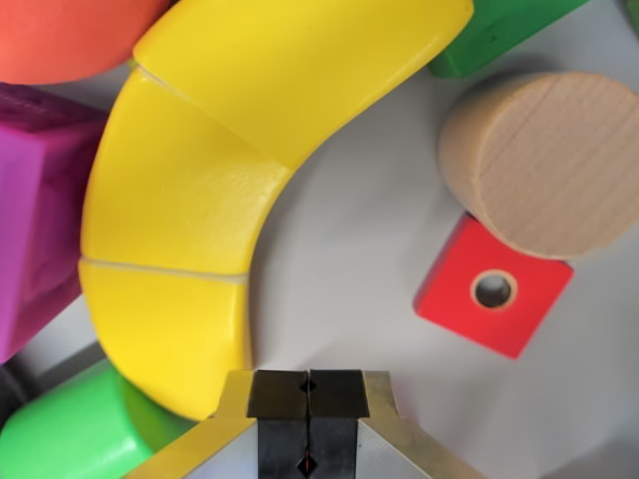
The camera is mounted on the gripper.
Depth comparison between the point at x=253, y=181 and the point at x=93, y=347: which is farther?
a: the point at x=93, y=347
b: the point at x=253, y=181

a

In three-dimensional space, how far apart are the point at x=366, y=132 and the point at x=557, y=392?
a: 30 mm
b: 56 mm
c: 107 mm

c

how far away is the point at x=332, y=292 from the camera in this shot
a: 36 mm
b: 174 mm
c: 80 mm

b

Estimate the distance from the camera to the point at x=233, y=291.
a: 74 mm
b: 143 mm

b

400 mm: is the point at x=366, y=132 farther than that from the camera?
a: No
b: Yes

a

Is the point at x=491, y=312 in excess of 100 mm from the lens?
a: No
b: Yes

b

